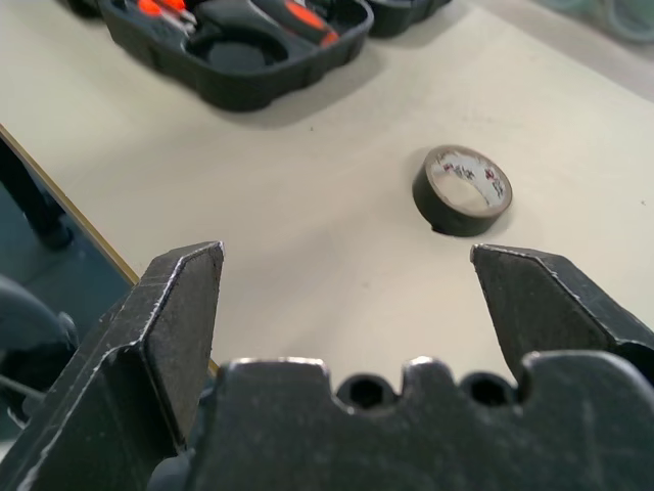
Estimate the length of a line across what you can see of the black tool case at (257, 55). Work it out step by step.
True size ~ 14.0 cm
Opposite edges: (134, 55), (356, 55)
Size in pixels = 356 - 134 = 222 px
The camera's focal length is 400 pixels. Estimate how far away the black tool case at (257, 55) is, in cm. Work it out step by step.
Depth = focal length * true size / size in pixels = 400 * 14.0 / 222 = 25.2 cm
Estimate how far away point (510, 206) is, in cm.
21.0
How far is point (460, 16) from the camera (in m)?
0.330
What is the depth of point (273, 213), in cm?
19.0
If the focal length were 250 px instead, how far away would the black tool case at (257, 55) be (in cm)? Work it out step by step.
Depth = focal length * true size / size in pixels = 250 * 14.0 / 222 = 15.8 cm
